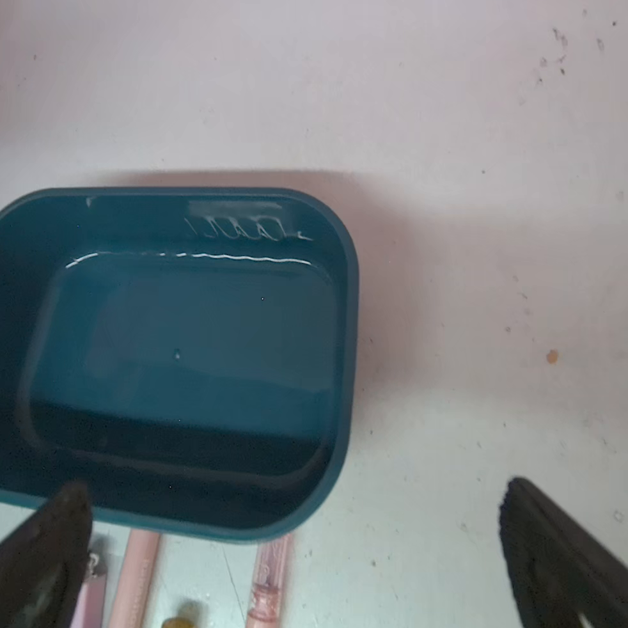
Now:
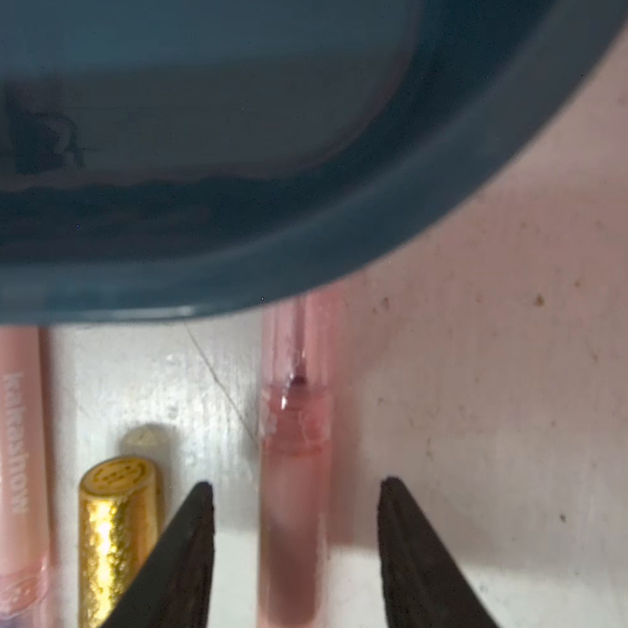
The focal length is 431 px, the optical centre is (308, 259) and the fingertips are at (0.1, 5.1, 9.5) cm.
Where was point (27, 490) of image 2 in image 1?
[135, 626]
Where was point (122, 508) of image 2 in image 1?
out of view
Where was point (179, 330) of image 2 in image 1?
[219, 550]
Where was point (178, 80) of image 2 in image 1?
[235, 438]
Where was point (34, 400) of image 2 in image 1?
[148, 576]
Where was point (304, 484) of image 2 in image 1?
out of view
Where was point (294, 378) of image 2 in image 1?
[266, 582]
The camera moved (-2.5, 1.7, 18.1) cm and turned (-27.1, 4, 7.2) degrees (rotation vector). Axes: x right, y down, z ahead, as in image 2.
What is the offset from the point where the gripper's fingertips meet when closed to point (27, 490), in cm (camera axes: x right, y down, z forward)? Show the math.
Same point in image 1: (135, 626)
Lens distortion: small, but non-square pixels can throw off triangulation
Depth by eye ≈ 11.3 cm
Right of the camera ≈ -7.4 cm
Down from the camera ≈ 5.7 cm
Offset = (right, down, depth) − fingertips = (-7.4, 5.7, 11.3) − (0.1, 5.1, 9.5) = (-7.5, 0.6, 1.8) cm
If I closed now, would that point be between the fingertips? no
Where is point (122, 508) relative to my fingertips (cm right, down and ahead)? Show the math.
Same point in image 1: out of view, so can't triangulate
Depth by eye ≈ 10.4 cm
Right of the camera ≈ -4.5 cm
Down from the camera ≈ 5.6 cm
Offset = (right, down, depth) − fingertips = (-4.5, 5.6, 10.4) − (0.1, 5.1, 9.5) = (-4.6, 0.5, 0.9) cm
If I closed now, would that point be between the fingertips? maybe
